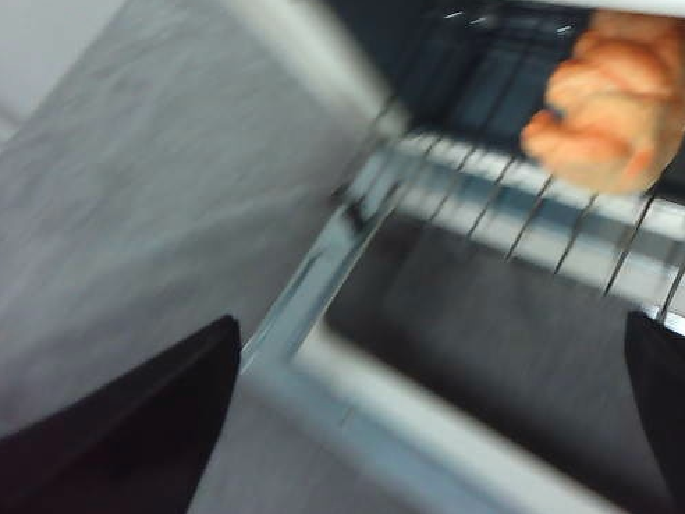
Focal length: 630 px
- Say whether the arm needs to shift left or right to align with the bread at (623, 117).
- right
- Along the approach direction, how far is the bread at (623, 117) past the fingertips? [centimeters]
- 12.6 centimeters
